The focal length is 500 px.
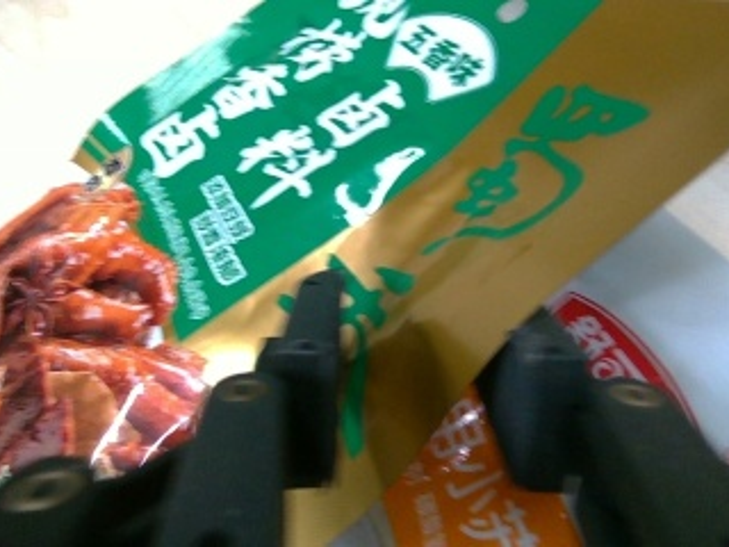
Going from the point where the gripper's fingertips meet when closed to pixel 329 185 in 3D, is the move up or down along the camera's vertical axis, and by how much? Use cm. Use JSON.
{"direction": "up", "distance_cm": 2.9}

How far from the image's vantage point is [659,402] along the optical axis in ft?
0.218

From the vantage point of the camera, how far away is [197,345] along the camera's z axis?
118 mm

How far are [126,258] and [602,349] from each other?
128 mm

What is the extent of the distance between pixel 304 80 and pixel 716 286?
0.123 meters

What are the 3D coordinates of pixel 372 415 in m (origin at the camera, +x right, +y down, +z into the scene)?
(0.002, 0.027, 0.095)

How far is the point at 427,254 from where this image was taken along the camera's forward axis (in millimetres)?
91

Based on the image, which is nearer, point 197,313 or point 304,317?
point 304,317

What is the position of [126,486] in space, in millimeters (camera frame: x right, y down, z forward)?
(-30, 26, 61)

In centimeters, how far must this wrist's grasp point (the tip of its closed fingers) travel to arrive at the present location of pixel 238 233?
4.7

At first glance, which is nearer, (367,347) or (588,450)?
(588,450)

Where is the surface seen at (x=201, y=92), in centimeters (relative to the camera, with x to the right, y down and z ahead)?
(-5.4, -6.0, 16.2)

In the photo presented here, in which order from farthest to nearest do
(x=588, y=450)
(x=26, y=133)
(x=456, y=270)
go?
(x=26, y=133), (x=456, y=270), (x=588, y=450)

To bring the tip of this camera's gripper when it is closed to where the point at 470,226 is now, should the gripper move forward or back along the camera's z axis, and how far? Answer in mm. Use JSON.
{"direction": "back", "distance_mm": 24}

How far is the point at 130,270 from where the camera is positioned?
136 mm

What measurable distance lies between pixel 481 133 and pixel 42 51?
0.185m

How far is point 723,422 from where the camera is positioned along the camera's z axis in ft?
0.329

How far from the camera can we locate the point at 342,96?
142 millimetres

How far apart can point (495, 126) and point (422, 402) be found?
0.059 meters

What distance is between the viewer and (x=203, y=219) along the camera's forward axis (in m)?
0.135

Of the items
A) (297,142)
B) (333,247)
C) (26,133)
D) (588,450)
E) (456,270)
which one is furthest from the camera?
(26,133)

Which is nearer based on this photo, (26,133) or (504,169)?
(504,169)

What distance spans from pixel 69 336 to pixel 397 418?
0.093 m

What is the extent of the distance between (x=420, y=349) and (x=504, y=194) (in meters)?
0.031

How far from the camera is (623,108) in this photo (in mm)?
100

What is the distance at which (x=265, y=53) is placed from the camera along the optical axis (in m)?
0.163

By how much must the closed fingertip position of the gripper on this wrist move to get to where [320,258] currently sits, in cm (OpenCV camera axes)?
(-1.8, -1.0, 0.6)
